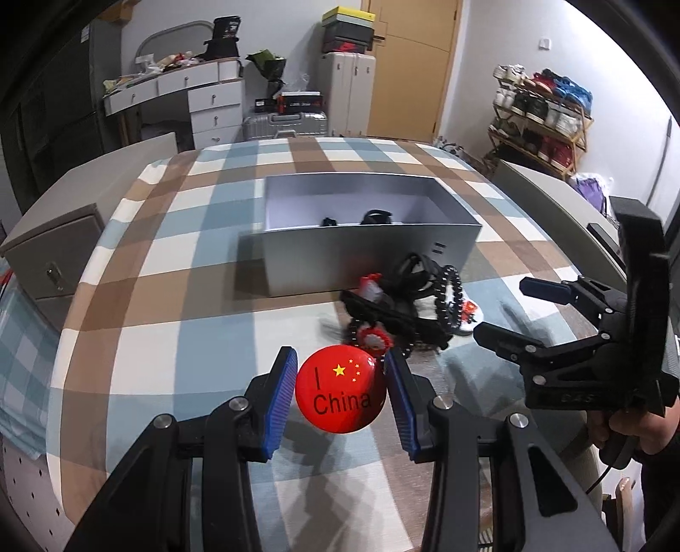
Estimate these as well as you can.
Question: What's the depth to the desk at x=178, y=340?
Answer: 7in

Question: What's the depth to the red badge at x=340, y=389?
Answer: 4in

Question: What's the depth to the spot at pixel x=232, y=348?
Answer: 7in

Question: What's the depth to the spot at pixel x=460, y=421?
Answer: 3in

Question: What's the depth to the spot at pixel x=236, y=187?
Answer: 13in

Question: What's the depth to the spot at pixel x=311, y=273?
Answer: 8in

